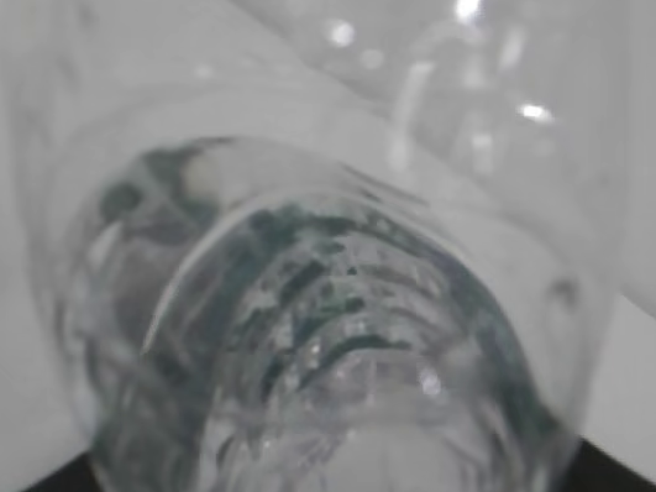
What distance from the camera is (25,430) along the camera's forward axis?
0.19 m

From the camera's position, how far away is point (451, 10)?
35.7cm

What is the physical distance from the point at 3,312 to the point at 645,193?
0.41 meters

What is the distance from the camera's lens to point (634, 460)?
0.33 m

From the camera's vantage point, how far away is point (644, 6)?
380 millimetres

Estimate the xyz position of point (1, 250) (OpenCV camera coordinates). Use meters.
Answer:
(-0.124, 0.002, 0.236)

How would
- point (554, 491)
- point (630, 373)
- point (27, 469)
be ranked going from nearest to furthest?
point (554, 491), point (27, 469), point (630, 373)

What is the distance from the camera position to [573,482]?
0.07 m

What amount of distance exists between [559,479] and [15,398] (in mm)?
181

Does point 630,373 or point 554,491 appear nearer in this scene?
point 554,491

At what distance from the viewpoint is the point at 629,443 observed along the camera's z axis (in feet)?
1.11

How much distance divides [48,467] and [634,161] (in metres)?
0.41

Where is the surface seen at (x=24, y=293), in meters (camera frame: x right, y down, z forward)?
(-0.112, 0.017, 0.227)

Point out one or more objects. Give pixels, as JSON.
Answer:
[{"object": "bottle", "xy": [313, 318]}]

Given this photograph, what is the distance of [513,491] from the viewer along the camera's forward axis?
3.04 inches

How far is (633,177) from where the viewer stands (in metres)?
0.43

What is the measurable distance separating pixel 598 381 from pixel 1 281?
1.059 ft
